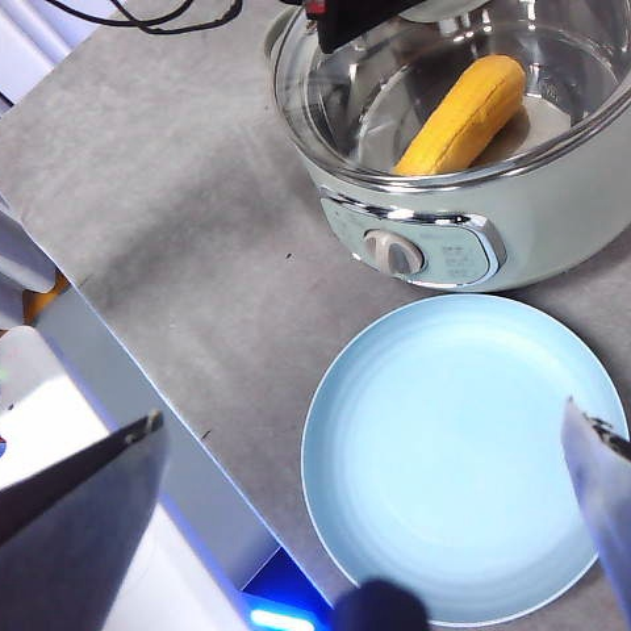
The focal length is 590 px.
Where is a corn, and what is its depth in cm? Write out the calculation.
Location: (485, 95)
Opposite edges: (440, 105), (489, 142)
Span in the image = sqrt((489 - 440)**2 + (142 - 105)**2) = 61 px
True span ~ 4.2 cm
Distance = focal length * true span / span in the image = 590 * 4.2 / 61 = 40.6 cm
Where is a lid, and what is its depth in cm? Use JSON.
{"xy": [354, 104], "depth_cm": 43.8}
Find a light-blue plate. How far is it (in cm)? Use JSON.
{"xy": [439, 487], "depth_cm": 36.9}
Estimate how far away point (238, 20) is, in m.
0.664
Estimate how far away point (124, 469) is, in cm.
10.6
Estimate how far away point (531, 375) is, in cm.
37.9
